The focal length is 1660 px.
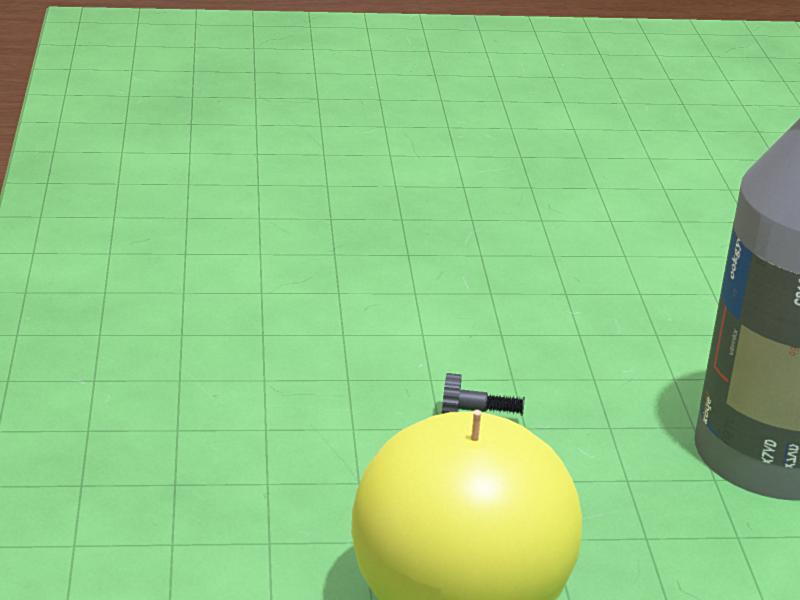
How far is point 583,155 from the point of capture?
2.777ft

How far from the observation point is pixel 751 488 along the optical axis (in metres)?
0.613

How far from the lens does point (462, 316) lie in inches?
27.85

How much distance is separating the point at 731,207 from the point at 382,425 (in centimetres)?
25.6

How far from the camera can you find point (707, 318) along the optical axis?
717 millimetres

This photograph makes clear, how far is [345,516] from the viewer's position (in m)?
0.589

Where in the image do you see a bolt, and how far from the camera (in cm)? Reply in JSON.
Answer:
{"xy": [476, 399], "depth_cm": 63.4}

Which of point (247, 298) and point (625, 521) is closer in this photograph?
point (625, 521)

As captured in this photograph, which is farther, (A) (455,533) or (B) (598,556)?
(B) (598,556)

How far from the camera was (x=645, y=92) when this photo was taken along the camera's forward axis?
0.918 meters

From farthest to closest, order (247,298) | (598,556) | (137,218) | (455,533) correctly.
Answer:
(137,218) → (247,298) → (598,556) → (455,533)

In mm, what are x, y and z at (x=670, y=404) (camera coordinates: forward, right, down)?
(660, 107, 41)

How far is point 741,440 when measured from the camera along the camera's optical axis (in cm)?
60.7

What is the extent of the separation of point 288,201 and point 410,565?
31.5 centimetres

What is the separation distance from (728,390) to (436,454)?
143mm

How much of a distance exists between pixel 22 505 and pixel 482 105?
39.6 cm

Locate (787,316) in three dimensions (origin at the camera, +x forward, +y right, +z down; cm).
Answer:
(57.4, 13.4, 0.6)

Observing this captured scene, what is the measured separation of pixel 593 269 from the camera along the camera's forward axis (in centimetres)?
74.8
